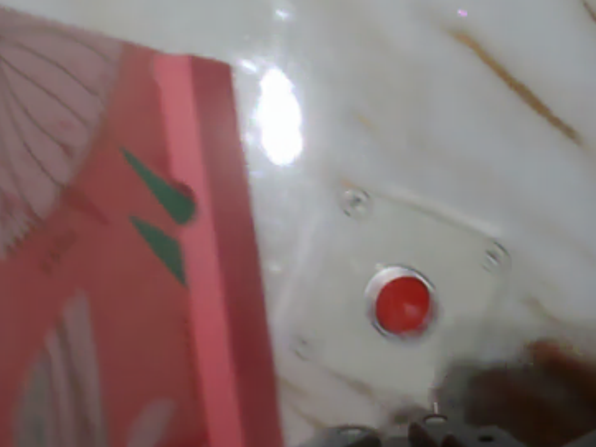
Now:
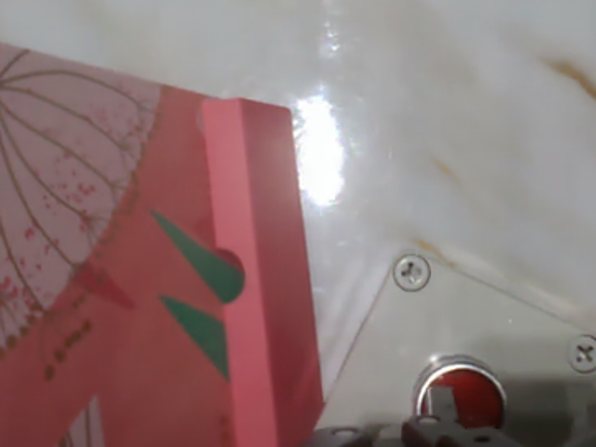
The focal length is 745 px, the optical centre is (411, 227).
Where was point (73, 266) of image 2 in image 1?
[59, 186]
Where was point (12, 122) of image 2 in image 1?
[7, 68]
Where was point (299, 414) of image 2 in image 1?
[242, 318]
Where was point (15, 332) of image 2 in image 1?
[20, 235]
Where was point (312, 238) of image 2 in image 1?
[252, 175]
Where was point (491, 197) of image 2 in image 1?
[402, 142]
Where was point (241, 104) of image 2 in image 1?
[190, 60]
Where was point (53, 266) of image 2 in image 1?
[44, 185]
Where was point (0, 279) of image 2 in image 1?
[6, 193]
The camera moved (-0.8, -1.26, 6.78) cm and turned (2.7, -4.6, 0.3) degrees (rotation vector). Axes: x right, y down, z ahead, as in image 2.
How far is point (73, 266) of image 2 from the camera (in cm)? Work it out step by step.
In image 1: (59, 186)
Lens distortion: small
Without the rotation = (59, 186) rotated by (-2.7, 4.6, -0.3) degrees = (130, 224)
Disparity in x = 130 - 73 = 57 px
Pixels from centre = 130 - 411 = -281 px
Depth = (focal length × move right - pixels from centre × move ahead) / disparity = (745 × (-0.8) - (-281) × 6.78) / 57 = (-596 - (-1905.18)) / 57 = 1309.18 / 57 = 23.0 cm
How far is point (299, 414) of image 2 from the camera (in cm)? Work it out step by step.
In image 1: (242, 318)
Lens distortion: small
Without the rotation = (242, 318) rotated by (-2.7, 4.6, -0.3) degrees = (304, 353)
Disparity in y = 353 - 414 = -61 px
Pixels from centre = 353 - 227 = 126 px
Depth = (focal length × move down - pixels from centre × move ahead) / disparity = (745 × (-1.26) - 126 × 6.78) / (-61) = (-938.7 - 854.28) / (-61) = -1792.98 / (-61) = 29.4 cm
